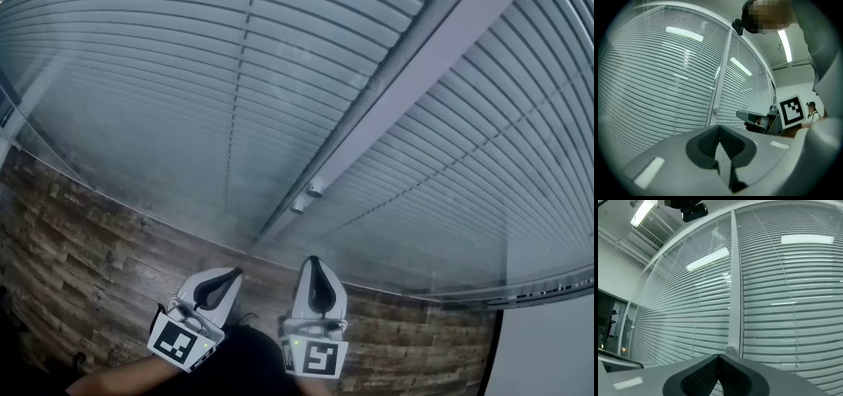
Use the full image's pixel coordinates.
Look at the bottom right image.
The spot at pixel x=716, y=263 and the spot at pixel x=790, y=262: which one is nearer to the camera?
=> spot at pixel x=790, y=262
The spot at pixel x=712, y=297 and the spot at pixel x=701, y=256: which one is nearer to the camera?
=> spot at pixel x=712, y=297
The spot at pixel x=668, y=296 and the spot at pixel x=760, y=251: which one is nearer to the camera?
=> spot at pixel x=760, y=251
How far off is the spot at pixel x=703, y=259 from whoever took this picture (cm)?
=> 53.9
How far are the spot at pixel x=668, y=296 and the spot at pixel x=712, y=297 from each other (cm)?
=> 37.8
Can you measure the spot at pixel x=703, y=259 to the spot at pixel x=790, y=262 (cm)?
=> 46.4
